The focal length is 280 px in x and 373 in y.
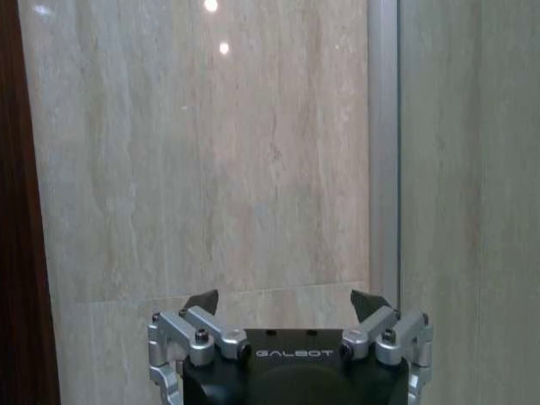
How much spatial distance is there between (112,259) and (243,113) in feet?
0.855

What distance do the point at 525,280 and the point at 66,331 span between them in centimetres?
74.3

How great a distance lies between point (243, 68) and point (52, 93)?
0.280m

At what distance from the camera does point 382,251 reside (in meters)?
0.402

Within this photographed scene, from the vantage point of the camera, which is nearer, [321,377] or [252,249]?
[321,377]

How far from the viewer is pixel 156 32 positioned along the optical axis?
40.8 cm

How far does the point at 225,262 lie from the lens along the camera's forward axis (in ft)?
1.424

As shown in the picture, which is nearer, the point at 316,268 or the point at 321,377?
the point at 321,377

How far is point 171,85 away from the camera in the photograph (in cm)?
41.4

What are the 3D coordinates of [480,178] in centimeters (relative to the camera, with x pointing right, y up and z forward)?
(33.6, 2.8, 44.4)

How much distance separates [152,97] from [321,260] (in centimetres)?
31.6

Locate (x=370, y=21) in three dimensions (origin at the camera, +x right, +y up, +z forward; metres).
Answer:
(0.147, 0.198, 0.408)

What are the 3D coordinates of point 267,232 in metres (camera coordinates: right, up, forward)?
(-0.004, -0.034, 0.433)

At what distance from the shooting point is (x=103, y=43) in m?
0.406

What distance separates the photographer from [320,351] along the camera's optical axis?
0.430 feet

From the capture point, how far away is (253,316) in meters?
0.441

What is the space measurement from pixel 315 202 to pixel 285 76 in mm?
149

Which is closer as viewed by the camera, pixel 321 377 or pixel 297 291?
pixel 321 377

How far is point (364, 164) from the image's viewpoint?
0.432 m

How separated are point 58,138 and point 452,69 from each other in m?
0.596

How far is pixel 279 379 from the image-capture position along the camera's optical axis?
114 millimetres
